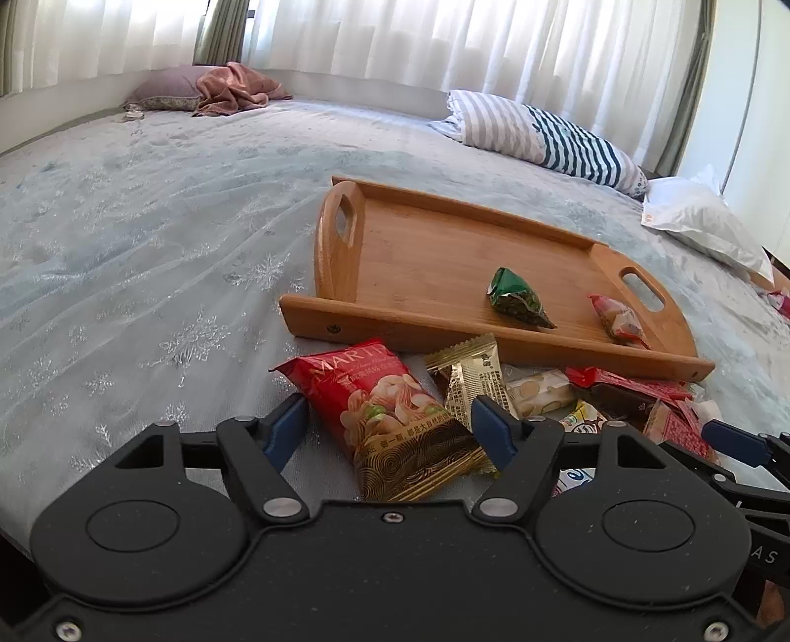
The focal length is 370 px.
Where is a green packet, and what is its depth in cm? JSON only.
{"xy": [519, 299], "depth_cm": 24.8}
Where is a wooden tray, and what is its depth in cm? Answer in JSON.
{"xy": [461, 267], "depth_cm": 31.3}
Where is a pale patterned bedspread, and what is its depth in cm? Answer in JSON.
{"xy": [147, 246], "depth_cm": 23.9}
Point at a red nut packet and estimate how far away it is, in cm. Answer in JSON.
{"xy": [389, 410], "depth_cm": 14.2}
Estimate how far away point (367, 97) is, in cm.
149.8
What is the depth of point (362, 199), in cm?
38.9
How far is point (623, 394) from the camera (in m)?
0.19
